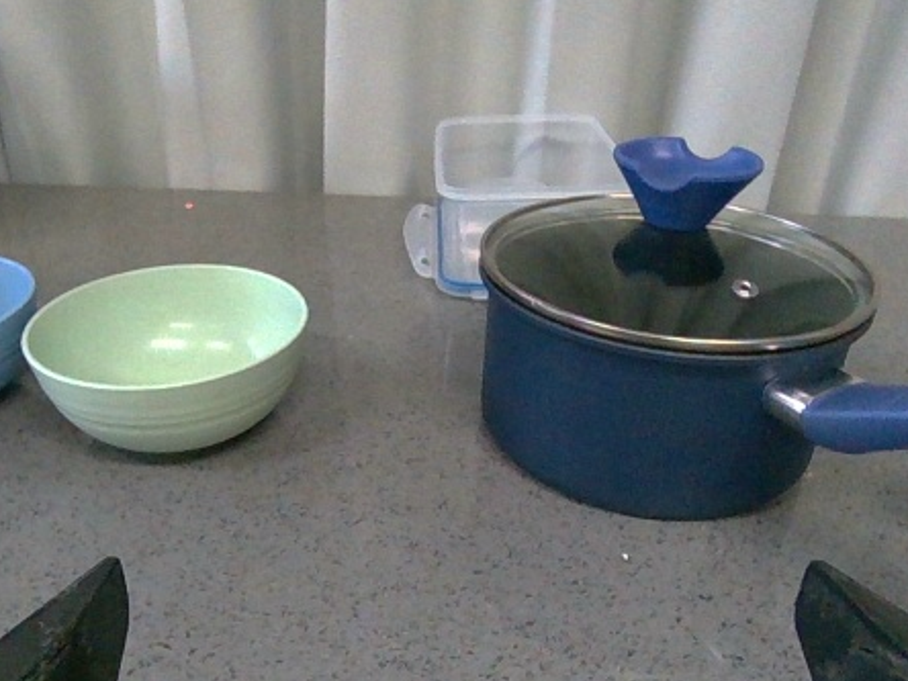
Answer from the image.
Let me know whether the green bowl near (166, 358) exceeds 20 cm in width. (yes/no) No.
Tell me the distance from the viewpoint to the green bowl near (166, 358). The green bowl near (166, 358) sits about 44.2 cm away.
